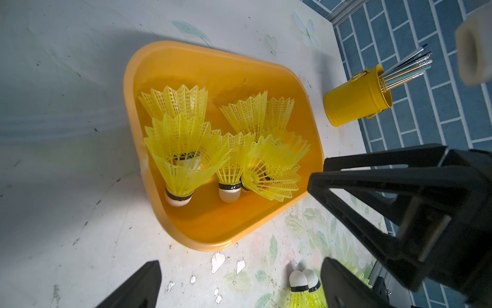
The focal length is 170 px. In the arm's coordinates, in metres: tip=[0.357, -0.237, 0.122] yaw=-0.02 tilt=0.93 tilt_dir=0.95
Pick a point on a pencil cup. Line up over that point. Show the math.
Pencil cup: pixel (354, 104)
Where the gripper would land: (204, 249)
Gap right in the image ≈ 0.363 m
Gap up in the image ≈ 0.252 m
Image right, in the arm's axes = (cos(yaw), sin(yaw)) = (cos(-0.02), sin(-0.02)) = (1.000, -0.020)
Image up, in the arm's axes = (-sin(yaw), cos(yaw)) = (0.020, 1.000)
Move = gap right × image right + gap up × image up = 0.363 × (1.000, -0.020) + 0.252 × (0.020, 1.000) = (0.368, 0.245) m
Target = tip + move = (0.357, -0.237) + (0.368, 0.245) = (0.725, 0.008) m
Length of the move = √(0.368² + 0.245²) = 0.442 m
Lined up before moving (within 0.02 m)? 0.442 ≥ 0.02, so no
